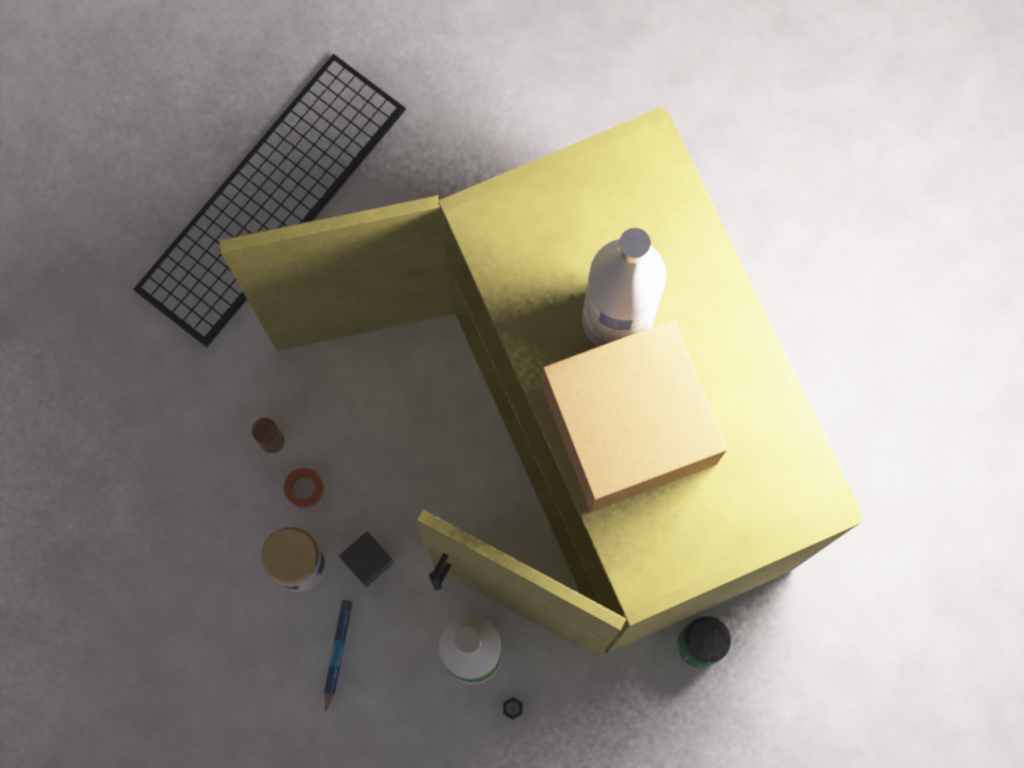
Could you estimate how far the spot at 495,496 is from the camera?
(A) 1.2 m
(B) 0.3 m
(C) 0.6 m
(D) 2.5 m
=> D
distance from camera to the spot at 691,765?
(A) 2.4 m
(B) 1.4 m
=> A
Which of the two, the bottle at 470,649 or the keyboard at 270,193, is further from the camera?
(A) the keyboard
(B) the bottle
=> A
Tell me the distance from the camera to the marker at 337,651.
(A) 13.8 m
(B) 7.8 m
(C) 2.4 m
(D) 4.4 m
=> C
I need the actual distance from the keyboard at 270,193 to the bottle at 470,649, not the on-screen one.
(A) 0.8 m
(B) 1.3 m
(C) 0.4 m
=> A
